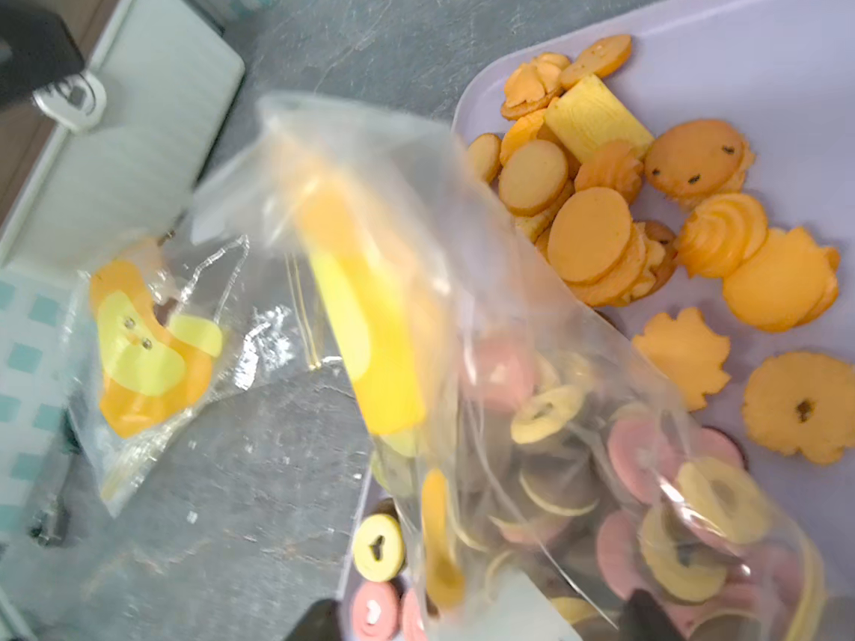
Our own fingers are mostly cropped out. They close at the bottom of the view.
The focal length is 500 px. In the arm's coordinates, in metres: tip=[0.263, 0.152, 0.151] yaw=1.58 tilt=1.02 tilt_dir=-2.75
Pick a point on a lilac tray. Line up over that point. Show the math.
Lilac tray: pixel (847, 50)
Where the gripper would land: (655, 625)
Offset right in the image ≈ 0.121 m
Offset up in the image ≈ 0.224 m
Image right, in the arm's axes = (cos(yaw), sin(yaw)) = (cos(1.58), sin(1.58)) = (-0.009, 1.000)
Image up, in the arm's axes = (-sin(yaw), cos(yaw)) = (-1.000, -0.009)
Move = offset right × image right + offset up × image up = 0.121 × (-0.009, 1.000) + 0.224 × (-1.000, -0.009) = (-0.225, 0.119) m
New position = tip + move = (0.263, 0.152) + (-0.225, 0.119) = (0.038, 0.271) m
Length of the move = √((-0.225)² + 0.119²) = 0.255 m
Lined up already (within 0.02 m)? 0.255 ≥ 0.02, so no
